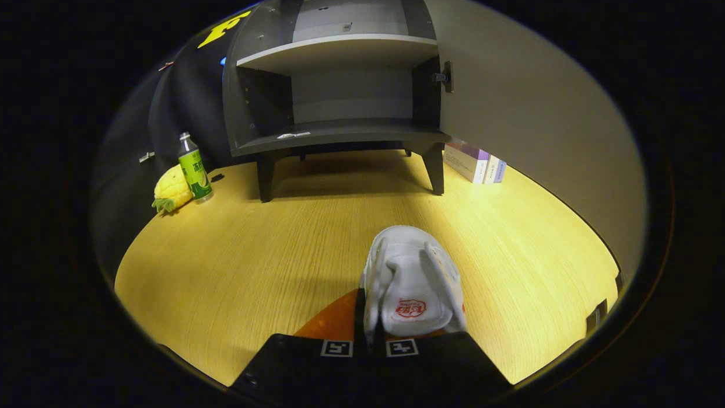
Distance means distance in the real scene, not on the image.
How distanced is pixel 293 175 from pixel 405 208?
0.986ft

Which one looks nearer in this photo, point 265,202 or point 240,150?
point 240,150

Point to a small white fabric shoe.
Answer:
(412, 282)

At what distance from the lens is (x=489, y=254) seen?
199 mm

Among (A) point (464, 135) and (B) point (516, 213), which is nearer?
(A) point (464, 135)

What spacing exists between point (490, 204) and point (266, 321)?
1.304 feet

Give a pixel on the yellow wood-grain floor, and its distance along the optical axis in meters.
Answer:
(238, 256), 0.228 meters

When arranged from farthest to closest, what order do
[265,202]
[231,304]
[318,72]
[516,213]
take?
[318,72] > [265,202] > [516,213] > [231,304]

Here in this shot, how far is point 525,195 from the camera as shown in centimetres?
31.3

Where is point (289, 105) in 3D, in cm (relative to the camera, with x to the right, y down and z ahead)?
(-22.1, -33.8, 46.9)

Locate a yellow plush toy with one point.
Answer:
(171, 190)

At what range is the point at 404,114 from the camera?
1.673 feet

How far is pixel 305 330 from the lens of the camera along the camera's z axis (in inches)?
3.08

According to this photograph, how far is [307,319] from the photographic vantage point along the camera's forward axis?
15.0 cm

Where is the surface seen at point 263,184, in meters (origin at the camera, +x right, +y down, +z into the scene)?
(-0.199, -0.046, 0.347)

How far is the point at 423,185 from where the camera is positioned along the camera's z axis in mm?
365

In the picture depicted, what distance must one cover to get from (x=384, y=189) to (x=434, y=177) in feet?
0.320

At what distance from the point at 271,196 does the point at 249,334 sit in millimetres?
307

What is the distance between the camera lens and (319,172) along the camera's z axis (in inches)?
18.07

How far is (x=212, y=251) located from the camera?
9.22 inches
